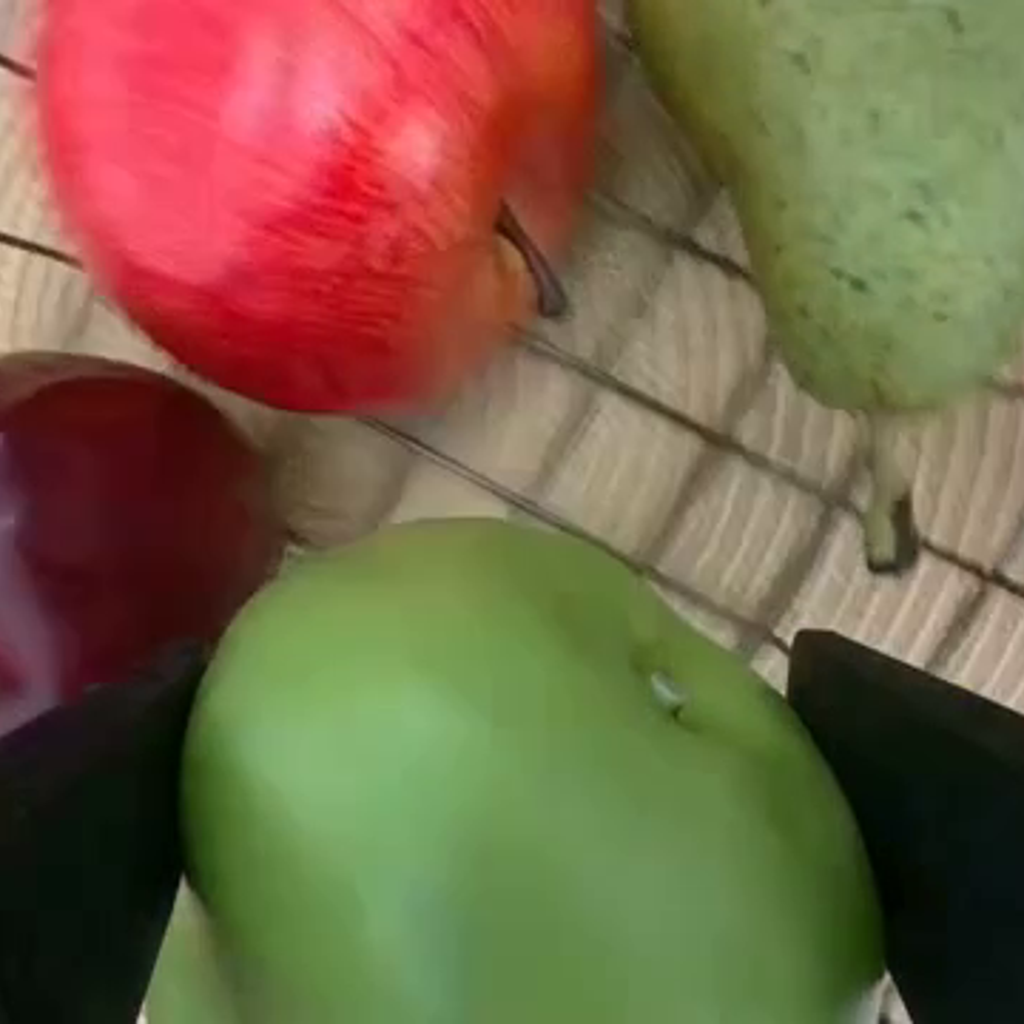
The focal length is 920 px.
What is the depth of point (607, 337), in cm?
17.5
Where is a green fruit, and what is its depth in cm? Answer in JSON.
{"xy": [519, 823], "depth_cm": 7.2}
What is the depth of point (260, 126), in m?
0.109
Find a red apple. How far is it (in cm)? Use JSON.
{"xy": [317, 152], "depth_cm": 10.9}
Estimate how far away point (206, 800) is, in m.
0.084
